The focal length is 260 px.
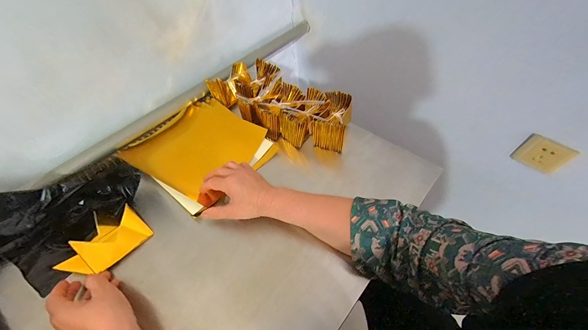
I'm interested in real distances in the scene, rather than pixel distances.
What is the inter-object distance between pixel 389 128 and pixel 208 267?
0.764 meters

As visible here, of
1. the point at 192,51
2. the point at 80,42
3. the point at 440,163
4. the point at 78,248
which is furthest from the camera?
the point at 440,163

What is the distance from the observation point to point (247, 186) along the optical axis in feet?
1.420

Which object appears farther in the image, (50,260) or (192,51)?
(192,51)

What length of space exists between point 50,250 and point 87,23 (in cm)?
40.7

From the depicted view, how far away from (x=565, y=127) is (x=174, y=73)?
2.769ft

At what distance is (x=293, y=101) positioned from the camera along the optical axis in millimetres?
556

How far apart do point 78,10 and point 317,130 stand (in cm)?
47.6

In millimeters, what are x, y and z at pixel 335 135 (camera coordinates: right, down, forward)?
(81, -58, 507)

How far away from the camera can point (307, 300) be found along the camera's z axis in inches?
15.00

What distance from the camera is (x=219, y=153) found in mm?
590

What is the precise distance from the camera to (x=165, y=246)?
18.27 inches

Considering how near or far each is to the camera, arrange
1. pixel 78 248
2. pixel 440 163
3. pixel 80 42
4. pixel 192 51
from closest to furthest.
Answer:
pixel 78 248
pixel 80 42
pixel 192 51
pixel 440 163

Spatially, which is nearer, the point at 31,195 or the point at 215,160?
the point at 31,195

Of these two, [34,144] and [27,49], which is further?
[34,144]

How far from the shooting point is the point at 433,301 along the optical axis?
339 mm

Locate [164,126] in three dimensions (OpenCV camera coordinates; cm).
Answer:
(-31.8, -9.4, 62.9)

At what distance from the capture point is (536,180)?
26.99 inches

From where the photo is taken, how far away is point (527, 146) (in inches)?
23.72

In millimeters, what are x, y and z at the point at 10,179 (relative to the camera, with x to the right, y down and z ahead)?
(-525, 28, 475)

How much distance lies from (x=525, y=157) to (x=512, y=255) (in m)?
0.525

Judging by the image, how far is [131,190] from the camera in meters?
0.485

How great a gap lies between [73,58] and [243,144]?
343 millimetres
